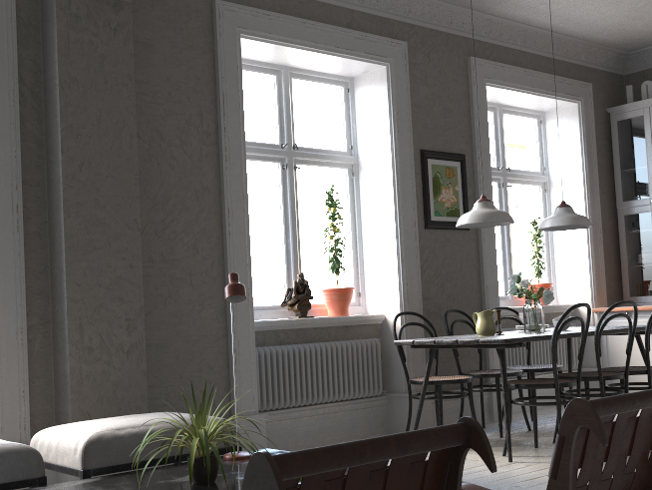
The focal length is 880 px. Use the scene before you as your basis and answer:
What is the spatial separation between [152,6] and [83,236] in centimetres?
157

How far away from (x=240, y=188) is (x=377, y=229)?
57.2 inches

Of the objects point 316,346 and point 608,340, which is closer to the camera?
point 316,346

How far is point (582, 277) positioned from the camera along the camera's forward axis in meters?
8.29

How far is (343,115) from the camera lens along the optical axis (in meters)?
6.97

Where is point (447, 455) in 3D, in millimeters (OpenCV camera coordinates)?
(233, 406, 1702)

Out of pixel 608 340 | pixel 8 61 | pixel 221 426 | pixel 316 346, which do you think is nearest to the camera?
pixel 221 426

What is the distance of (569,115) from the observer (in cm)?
842

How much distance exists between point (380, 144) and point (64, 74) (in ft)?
8.88

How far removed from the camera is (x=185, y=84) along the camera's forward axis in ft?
18.1

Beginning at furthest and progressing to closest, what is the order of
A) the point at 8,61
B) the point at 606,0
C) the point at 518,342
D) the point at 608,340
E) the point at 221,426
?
the point at 608,340 > the point at 606,0 > the point at 518,342 > the point at 8,61 > the point at 221,426

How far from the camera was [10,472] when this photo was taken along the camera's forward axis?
346cm

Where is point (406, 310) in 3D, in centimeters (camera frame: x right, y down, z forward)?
(59, 49, 658)

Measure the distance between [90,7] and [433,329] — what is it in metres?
3.23

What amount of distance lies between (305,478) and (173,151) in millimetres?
4158

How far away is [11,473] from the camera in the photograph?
136 inches

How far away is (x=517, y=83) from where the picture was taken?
304 inches

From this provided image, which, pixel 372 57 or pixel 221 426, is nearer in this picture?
pixel 221 426

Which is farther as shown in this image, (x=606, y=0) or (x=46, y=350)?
(x=606, y=0)

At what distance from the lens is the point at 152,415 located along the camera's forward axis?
13.9 feet

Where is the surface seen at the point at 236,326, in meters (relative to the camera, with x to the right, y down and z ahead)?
(-0.57, 0.52, 5.55)

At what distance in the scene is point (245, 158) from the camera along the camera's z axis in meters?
5.73

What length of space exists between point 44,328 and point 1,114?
1.17 m
